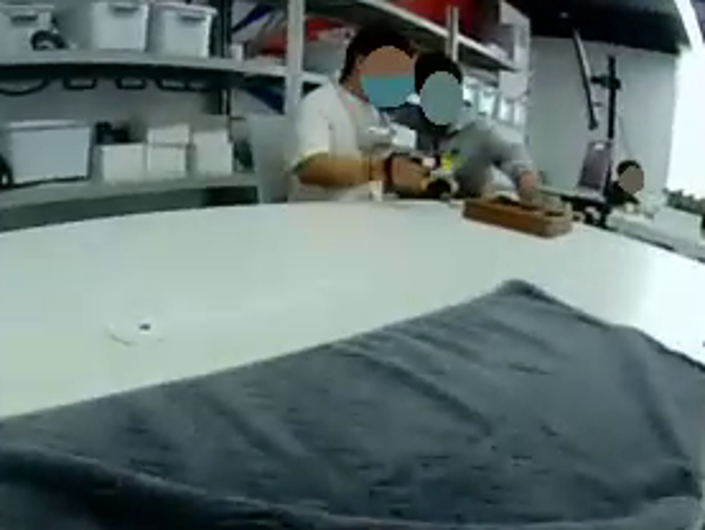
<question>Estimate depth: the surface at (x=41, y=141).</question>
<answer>Maybe 1969 mm.</answer>
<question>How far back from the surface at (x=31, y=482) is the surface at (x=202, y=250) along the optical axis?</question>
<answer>Just about 566 mm.</answer>
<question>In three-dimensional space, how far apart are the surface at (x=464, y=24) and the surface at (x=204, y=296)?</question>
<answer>My estimate is 5144 mm.</answer>
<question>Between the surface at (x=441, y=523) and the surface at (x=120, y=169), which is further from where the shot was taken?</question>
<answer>I think the surface at (x=120, y=169).</answer>
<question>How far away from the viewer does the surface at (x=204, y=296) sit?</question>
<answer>563 mm from the camera.</answer>
